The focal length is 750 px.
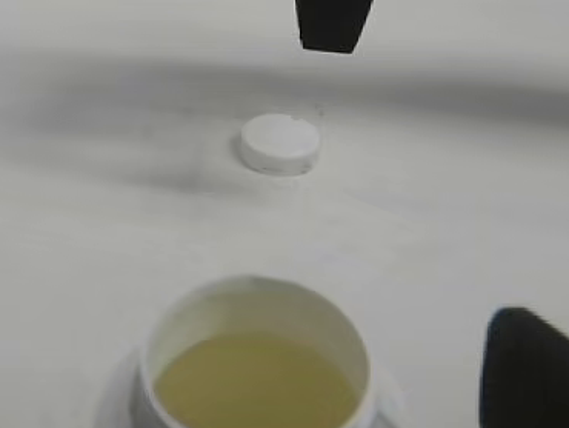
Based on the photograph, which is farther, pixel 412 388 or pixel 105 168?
pixel 105 168

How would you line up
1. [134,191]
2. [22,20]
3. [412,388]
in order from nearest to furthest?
[412,388] < [134,191] < [22,20]

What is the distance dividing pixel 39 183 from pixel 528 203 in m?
0.22

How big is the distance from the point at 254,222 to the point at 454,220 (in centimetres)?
8.7

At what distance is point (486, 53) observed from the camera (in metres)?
0.47

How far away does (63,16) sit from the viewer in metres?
0.47

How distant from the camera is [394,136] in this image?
386 millimetres

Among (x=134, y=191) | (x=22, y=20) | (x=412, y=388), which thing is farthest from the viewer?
(x=22, y=20)

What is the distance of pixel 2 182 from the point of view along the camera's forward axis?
1.094ft

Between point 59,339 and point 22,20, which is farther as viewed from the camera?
point 22,20

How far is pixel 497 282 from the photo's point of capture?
1.015 ft

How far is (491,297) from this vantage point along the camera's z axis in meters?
0.30

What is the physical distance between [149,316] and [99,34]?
0.24 meters

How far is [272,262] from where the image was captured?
307 millimetres

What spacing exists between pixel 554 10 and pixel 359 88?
183 mm

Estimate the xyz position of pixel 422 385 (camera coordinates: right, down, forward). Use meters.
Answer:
(0.046, 0.057, 0.267)

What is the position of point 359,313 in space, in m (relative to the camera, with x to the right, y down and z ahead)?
(0.027, 0.036, 0.290)

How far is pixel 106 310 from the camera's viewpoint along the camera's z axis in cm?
27.9

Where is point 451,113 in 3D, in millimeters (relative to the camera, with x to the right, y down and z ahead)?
(88, -54, 407)

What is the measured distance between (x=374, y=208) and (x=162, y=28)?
0.21 metres

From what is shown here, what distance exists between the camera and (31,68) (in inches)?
16.34

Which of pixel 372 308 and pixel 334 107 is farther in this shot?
pixel 334 107

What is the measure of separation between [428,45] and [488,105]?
0.07 metres
